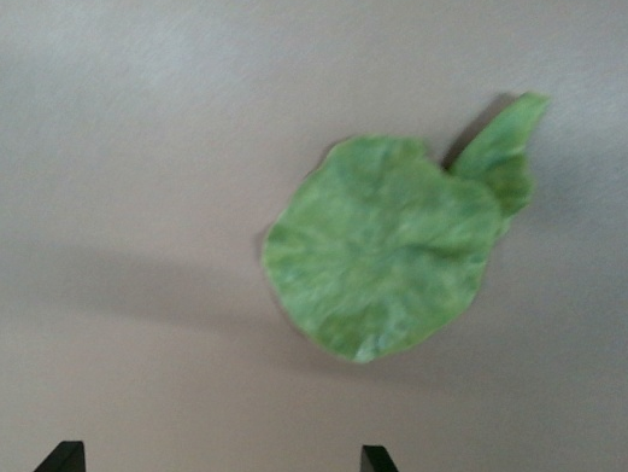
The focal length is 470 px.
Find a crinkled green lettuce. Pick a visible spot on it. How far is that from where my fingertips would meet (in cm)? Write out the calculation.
Where the fingertips would meet: pixel (223, 468), depth ~ 16.4 cm
Crinkled green lettuce: pixel (376, 250), depth ~ 23.5 cm
Ahead = object depth - fingertip depth = 23.5 - 16.4 = 7.1 cm
Right of the fingertips ~ 7.2 cm
Down from the fingertips ~ -8.3 cm
Total distance = sqrt(ahead**2 + right**2 + down**2) = sqrt(7.1**2 + 7.2**2 + (-8.3)**2) = 13.1 cm
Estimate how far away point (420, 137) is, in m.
0.221
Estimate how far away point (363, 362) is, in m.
0.252
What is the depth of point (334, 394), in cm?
27.6
